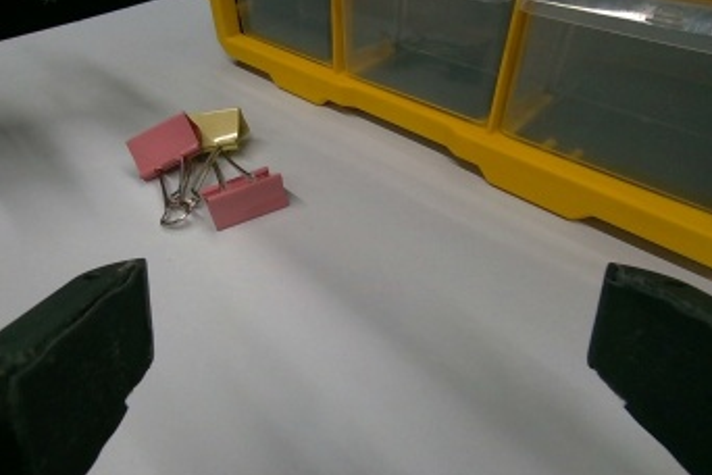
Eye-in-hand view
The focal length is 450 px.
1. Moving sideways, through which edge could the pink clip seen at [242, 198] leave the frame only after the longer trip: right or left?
Right
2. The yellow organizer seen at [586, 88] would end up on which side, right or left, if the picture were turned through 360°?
Right
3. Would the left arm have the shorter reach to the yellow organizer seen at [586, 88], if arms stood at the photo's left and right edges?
No
